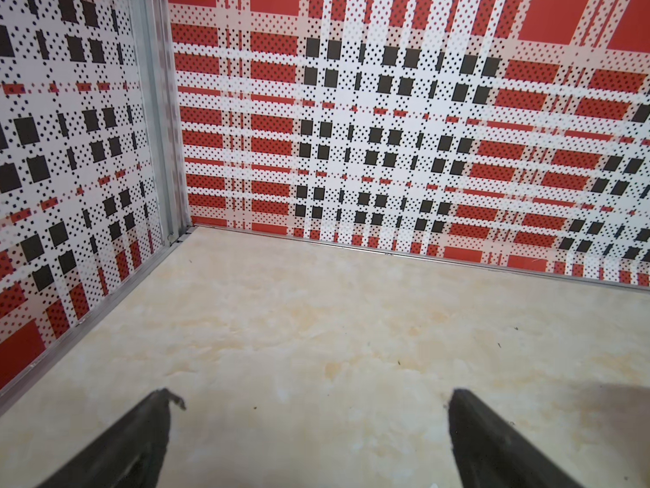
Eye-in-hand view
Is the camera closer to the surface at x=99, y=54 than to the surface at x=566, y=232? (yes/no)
Yes.
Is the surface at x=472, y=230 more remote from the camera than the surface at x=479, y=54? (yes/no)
Yes.
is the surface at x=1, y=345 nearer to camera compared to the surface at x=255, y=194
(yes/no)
Yes.
